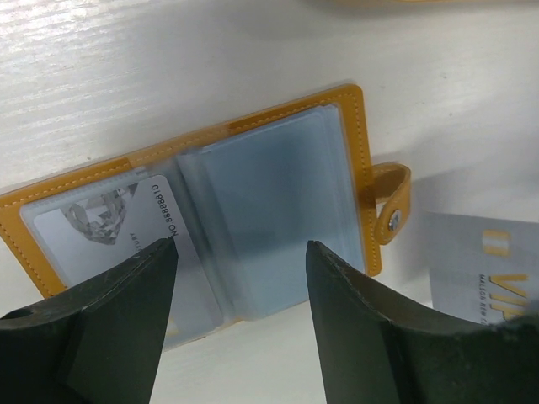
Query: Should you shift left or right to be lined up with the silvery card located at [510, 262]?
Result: right
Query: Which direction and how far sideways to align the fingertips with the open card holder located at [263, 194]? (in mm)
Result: right by 9 mm
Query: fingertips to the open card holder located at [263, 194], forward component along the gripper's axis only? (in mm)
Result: 21 mm
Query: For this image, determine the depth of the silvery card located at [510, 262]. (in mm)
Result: 135 mm
